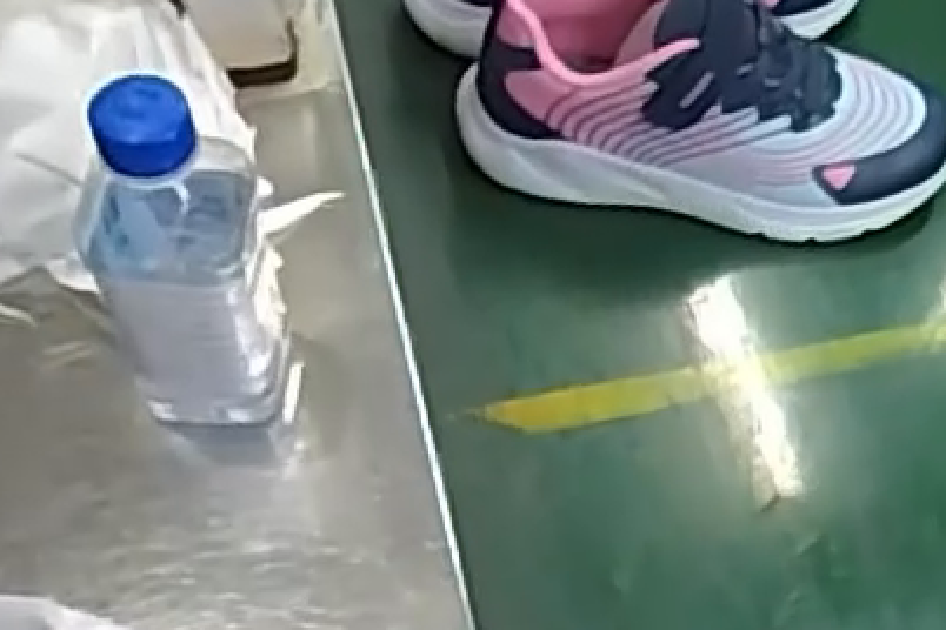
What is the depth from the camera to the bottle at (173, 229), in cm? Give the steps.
Opposite edges: (134, 72), (220, 430)
Actual size parallel to the image plane ≈ 14.0 cm
Size in pixels = √((220 − 134)² + (430 − 72)²) = 368 px
Focal length ≈ 1420 px
Distance from the camera = focal length × actual size ÷ size in pixels = 1420 × 14.0 ÷ 368 = 54.0 cm
